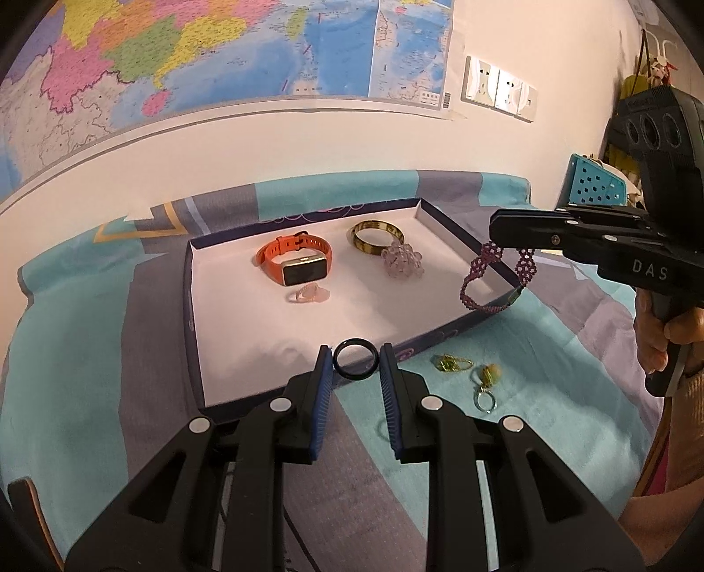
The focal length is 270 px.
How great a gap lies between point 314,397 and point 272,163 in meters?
0.318

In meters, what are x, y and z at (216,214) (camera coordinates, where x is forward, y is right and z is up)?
(0.302, -0.173, 0.088)

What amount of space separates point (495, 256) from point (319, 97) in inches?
11.40

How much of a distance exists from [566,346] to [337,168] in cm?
36.8

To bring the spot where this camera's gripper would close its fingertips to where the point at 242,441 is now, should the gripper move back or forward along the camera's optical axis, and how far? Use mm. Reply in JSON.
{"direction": "back", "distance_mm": 70}

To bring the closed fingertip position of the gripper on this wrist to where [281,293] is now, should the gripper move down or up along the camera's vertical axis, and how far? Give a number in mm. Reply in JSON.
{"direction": "up", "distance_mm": 26}

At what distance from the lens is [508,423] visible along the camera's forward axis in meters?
0.064

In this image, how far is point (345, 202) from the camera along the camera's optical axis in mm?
374

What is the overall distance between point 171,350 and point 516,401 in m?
0.279

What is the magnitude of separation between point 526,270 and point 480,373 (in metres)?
0.093

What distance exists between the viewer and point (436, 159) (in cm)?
42.1

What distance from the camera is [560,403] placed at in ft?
0.548

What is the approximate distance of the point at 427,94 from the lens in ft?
1.096

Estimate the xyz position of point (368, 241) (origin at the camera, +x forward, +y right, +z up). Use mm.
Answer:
(309, 17, 48)

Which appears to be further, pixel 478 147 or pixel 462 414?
pixel 478 147

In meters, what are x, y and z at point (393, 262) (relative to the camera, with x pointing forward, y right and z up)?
(0.266, 0.039, 0.022)

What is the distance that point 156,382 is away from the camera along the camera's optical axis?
15.5cm

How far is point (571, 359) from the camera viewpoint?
0.657 ft

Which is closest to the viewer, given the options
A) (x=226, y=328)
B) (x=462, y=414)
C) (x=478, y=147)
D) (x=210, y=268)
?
(x=462, y=414)

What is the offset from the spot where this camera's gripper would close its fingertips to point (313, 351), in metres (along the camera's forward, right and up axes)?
(0.066, -0.030, -0.016)

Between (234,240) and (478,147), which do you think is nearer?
(234,240)

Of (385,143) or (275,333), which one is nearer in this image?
(275,333)

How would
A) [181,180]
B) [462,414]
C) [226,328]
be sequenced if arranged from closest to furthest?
[462,414] < [226,328] < [181,180]

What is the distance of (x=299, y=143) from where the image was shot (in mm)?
316

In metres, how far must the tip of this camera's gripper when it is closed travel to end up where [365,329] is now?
0.087

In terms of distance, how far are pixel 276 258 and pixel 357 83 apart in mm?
255

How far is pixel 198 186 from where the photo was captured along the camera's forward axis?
0.945 feet
